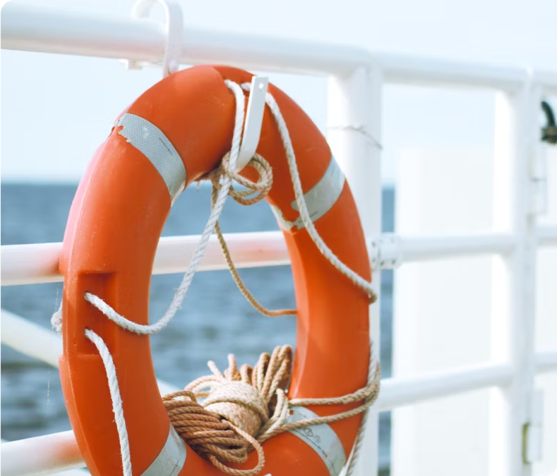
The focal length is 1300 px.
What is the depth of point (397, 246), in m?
2.718
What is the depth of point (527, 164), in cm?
310.0
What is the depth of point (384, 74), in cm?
269.4
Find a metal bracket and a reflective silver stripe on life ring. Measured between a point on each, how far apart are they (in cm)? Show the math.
Metal bracket: at (253, 120), depth ≈ 227.5 cm
Reflective silver stripe on life ring: at (155, 150), depth ≈ 218.2 cm
Difference in the image plane ≈ 17.1 cm
Depth difference = 227.5 − 218.2 = 9.3 cm
Distance = √(difference in the image plane² + depth difference²) = √(17.1² + 9.3²) = 19.5 cm
